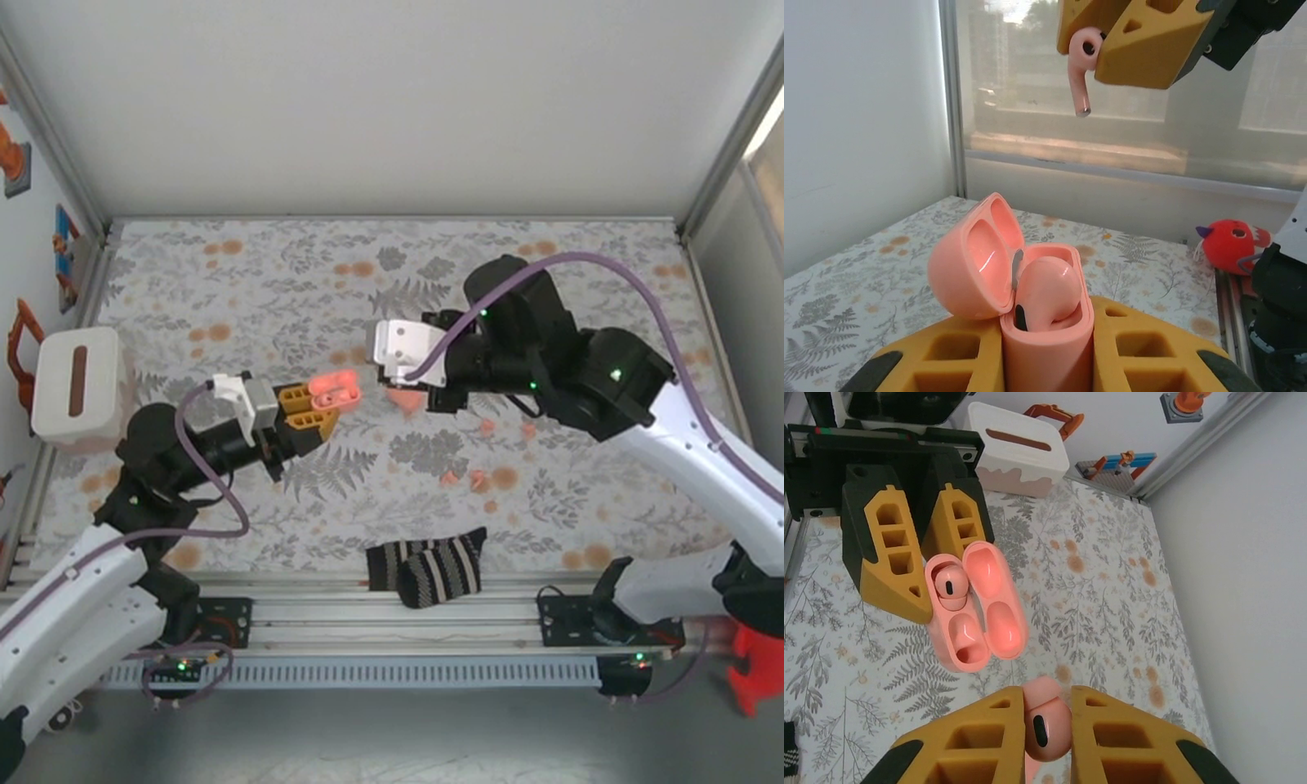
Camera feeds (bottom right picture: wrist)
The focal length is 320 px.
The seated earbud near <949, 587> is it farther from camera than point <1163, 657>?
no
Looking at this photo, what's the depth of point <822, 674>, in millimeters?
About 365 millimeters from the camera.
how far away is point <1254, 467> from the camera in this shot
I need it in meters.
0.679 meters, roughly.
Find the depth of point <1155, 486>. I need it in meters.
Estimated at 0.877 meters.
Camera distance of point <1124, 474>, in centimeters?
I'd say 86.1 centimeters.
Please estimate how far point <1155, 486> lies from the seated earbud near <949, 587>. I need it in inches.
~33.4 inches
